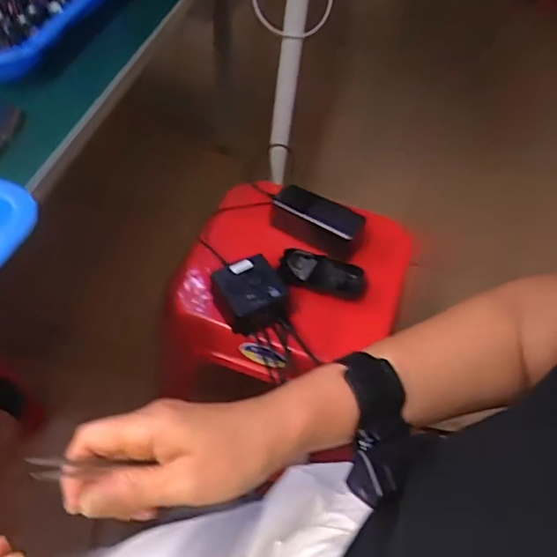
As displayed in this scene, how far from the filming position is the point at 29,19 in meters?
0.50

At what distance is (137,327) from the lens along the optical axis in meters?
1.17

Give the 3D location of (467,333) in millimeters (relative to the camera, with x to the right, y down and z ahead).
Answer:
(135, 39, 377)

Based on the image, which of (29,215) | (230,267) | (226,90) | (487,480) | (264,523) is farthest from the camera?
(226,90)

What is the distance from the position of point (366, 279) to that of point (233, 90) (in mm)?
812

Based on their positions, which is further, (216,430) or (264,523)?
(264,523)

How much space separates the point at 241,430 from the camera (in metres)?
0.32

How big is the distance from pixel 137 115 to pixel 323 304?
3.042 feet

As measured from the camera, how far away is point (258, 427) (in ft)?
1.06

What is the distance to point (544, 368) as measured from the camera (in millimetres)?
360

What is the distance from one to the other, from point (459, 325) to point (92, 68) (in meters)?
0.53

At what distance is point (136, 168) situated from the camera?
150.1 centimetres

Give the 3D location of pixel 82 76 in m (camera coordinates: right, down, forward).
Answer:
(-0.233, -0.240, 0.628)

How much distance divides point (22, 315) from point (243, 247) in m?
0.56

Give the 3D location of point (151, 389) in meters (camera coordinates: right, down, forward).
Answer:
(-0.289, 0.251, 1.199)

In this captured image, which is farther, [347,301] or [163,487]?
[347,301]

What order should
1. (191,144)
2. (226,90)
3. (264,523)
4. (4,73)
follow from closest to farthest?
(264,523), (4,73), (226,90), (191,144)

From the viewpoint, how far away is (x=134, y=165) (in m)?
1.49

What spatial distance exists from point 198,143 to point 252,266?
91.2 centimetres

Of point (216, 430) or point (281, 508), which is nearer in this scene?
point (216, 430)

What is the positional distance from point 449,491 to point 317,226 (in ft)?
1.44

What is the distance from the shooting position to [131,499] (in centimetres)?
29.7

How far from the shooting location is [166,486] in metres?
0.30
